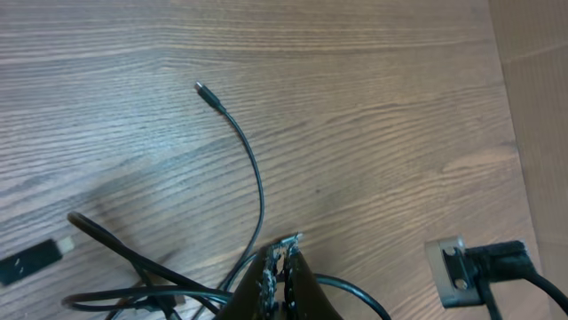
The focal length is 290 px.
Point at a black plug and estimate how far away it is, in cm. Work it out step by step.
Position in the image: (31, 260)
Edge pixels: (30, 247), (40, 269)
Size in the image = √((40 - 30)² + (269 - 247)²) = 24 px
Physical size ≈ 2.0 cm
Distance from the camera = focal length · physical size / size in the image = 290 · 2.0 / 24 = 24.2 cm
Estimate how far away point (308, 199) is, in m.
0.355
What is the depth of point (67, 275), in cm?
24.2
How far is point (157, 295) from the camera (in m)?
0.265
